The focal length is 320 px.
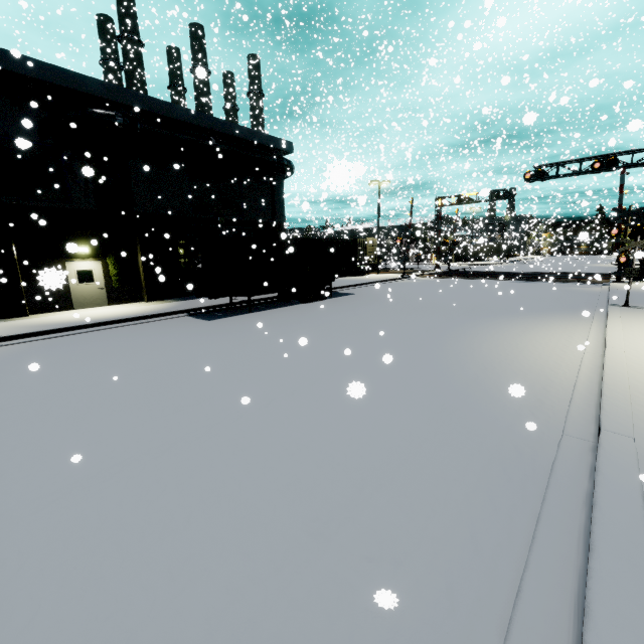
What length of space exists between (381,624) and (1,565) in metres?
3.46

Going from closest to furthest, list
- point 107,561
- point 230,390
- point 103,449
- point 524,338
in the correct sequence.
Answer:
point 107,561, point 103,449, point 230,390, point 524,338

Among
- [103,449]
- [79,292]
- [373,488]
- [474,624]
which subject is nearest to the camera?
[474,624]

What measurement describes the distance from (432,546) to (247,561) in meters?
1.73

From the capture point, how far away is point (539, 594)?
2.53 m

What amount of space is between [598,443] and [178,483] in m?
5.67

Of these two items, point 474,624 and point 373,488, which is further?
point 373,488

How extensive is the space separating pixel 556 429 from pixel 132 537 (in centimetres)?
582

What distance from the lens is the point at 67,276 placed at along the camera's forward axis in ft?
52.1

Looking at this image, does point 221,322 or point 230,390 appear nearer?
point 230,390

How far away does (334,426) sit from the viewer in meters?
5.22

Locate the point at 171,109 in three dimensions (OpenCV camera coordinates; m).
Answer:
(-8.16, -11.55, 17.47)

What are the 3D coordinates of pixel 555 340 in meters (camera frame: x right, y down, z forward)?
(7.07, 0.56, 9.73)

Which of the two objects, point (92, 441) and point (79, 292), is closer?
point (92, 441)

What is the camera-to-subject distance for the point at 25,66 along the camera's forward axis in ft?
43.1

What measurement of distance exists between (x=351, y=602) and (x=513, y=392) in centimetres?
226

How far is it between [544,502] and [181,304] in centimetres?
1722

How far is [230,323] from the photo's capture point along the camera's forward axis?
13.4 metres

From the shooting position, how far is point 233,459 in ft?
14.5

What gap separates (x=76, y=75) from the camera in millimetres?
14367

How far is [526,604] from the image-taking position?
246 centimetres

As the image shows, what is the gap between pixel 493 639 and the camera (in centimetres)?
231

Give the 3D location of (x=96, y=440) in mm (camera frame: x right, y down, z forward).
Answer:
(-3489, 1826, 4973)
